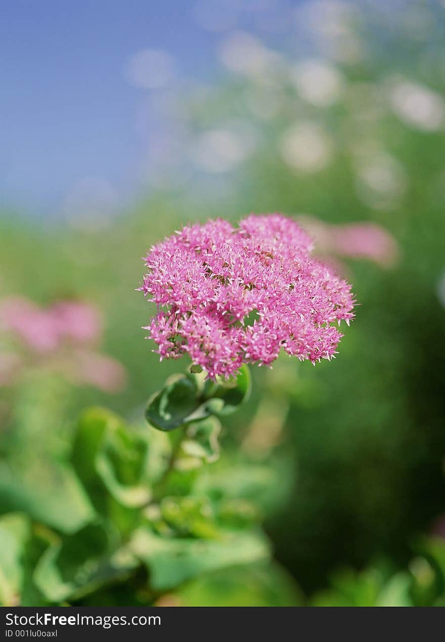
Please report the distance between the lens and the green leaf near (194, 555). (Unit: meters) Looks like 0.467 m.
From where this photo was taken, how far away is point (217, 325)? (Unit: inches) 13.6 in or so.
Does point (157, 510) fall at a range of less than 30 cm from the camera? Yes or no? No.
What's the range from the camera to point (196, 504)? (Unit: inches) Maybe 17.0 in.
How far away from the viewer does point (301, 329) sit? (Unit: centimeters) Its depth is about 34.7 cm.
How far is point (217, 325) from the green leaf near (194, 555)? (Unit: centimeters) About 17.1 cm, straight-line.
